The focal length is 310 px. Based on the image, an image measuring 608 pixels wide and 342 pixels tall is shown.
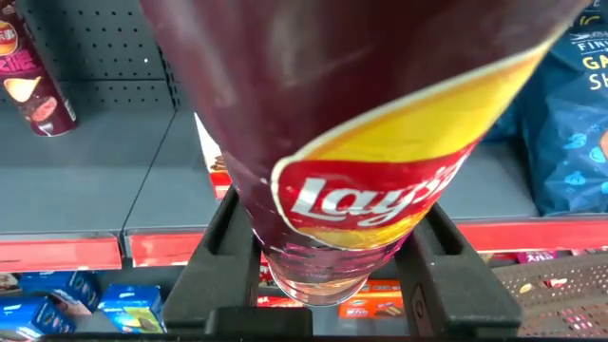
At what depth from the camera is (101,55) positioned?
517 millimetres

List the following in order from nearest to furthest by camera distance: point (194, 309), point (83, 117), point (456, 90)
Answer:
point (456, 90) < point (194, 309) < point (83, 117)

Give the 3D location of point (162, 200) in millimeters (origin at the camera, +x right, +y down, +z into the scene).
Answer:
(-190, 41, 421)

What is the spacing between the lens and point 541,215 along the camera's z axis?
0.40 meters

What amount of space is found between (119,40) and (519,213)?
0.65 m

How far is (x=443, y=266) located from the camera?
79 mm

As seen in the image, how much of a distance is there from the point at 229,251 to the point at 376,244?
0.04 metres

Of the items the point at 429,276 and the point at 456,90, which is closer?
the point at 456,90

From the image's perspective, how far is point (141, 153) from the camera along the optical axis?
0.49m

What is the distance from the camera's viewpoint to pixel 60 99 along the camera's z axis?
48.6 cm

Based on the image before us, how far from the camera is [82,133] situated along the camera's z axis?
1.710 feet

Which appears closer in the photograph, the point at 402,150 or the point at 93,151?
the point at 402,150

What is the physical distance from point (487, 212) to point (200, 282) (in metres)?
0.43

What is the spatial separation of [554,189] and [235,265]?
1.487 ft

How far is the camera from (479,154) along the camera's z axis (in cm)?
49.4

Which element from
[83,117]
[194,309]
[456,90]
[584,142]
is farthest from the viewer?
[83,117]

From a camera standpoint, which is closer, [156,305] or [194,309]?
[194,309]

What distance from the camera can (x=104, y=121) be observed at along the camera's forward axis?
543 mm

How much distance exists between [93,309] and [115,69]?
1.725ft

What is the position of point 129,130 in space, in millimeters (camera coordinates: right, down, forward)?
(-293, -68, 524)

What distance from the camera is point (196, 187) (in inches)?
17.23

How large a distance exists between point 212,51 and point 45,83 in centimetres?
56.9

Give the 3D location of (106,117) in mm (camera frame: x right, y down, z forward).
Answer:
(-348, -95, 549)
